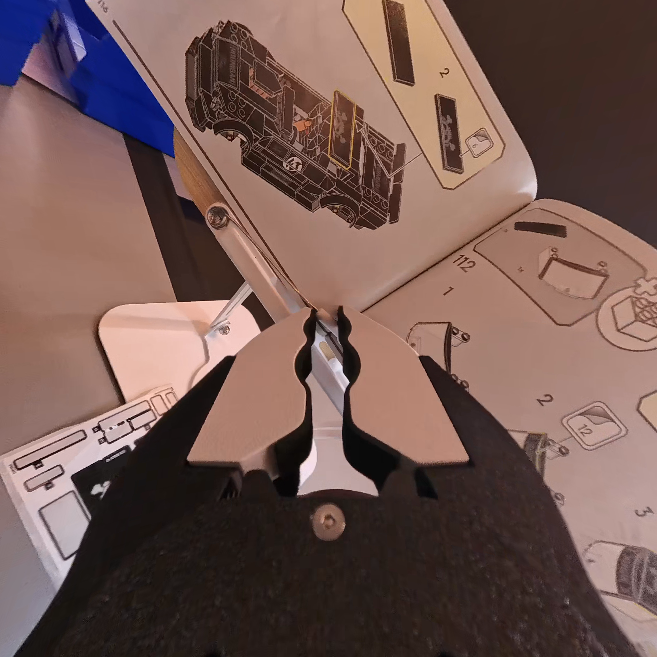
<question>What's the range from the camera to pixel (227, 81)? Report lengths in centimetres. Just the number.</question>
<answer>12.6</answer>
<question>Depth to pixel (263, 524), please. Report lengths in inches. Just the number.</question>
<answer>1.9</answer>
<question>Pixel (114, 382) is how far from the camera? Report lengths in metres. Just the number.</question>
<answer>0.213</answer>
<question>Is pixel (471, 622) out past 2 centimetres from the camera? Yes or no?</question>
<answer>yes</answer>
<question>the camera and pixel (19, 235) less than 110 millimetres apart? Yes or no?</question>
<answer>no</answer>
